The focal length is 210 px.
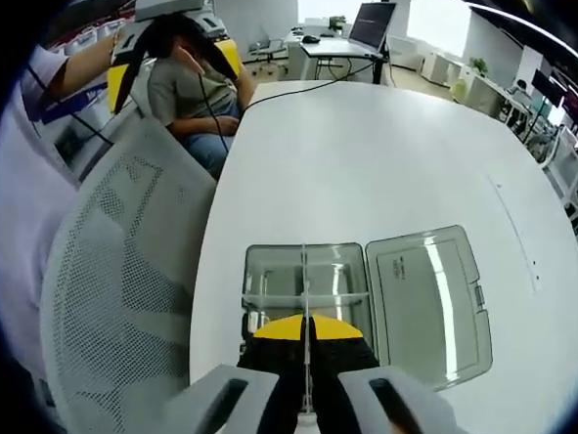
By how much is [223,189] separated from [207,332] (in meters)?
0.215

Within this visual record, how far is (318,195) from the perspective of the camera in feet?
0.965

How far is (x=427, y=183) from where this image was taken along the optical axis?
0.298 m

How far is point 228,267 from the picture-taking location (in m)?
0.241

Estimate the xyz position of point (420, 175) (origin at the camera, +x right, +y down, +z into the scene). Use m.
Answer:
(0.232, -0.077, 0.309)

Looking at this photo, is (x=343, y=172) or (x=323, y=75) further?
(x=323, y=75)

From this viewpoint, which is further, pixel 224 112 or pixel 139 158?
pixel 224 112

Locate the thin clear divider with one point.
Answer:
(304, 294)

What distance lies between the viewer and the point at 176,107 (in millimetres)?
715

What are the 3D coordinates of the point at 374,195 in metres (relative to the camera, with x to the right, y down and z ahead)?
(0.127, -0.034, 0.289)

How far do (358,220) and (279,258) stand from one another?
0.123m

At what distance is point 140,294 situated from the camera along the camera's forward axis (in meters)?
0.193

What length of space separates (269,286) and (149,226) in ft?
0.578

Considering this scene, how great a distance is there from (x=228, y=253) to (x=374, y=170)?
0.856ft

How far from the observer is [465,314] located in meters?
0.123

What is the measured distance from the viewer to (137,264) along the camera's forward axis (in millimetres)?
203

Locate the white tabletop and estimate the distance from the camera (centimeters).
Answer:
(382,162), 32.9 centimeters

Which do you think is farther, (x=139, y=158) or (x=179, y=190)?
(x=179, y=190)

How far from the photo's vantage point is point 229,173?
0.338 meters
